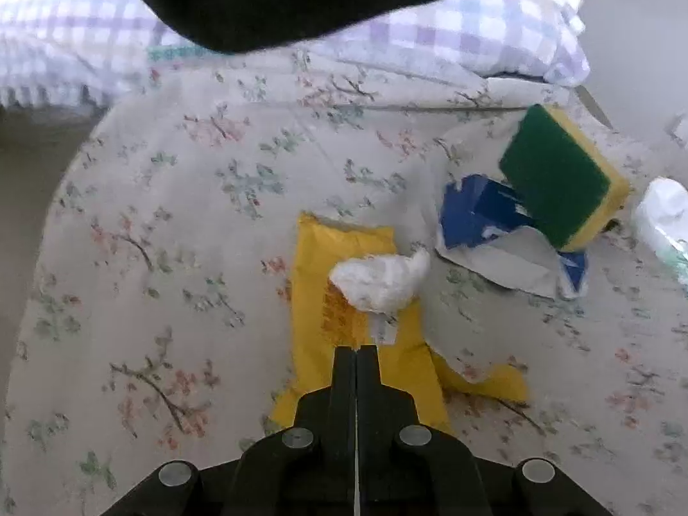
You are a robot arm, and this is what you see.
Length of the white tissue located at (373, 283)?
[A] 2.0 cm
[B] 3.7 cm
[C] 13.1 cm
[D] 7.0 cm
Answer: B
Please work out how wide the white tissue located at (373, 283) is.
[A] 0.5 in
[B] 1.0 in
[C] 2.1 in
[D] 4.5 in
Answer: B
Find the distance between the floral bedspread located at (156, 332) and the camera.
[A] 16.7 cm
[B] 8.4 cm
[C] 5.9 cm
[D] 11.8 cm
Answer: A
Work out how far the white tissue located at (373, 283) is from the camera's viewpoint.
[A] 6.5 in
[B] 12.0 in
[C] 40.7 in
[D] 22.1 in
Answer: A
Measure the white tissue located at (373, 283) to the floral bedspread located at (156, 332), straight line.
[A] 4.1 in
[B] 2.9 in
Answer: A
